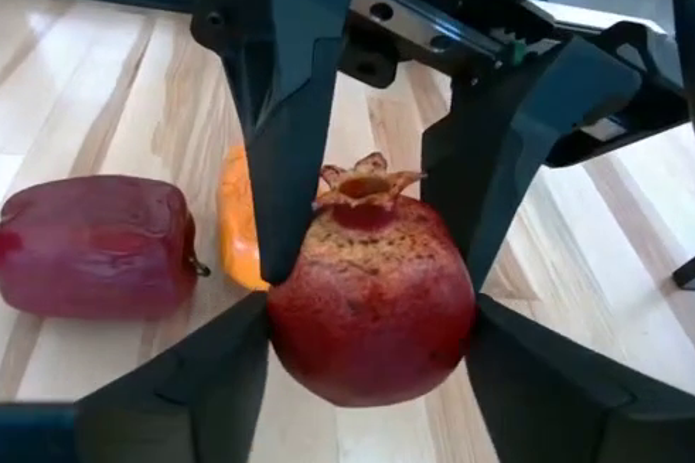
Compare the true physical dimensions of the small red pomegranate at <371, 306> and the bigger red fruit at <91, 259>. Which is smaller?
The small red pomegranate.
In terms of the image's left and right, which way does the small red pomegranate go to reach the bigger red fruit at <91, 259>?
Left.
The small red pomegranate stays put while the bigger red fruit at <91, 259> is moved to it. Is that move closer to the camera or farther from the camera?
Closer.
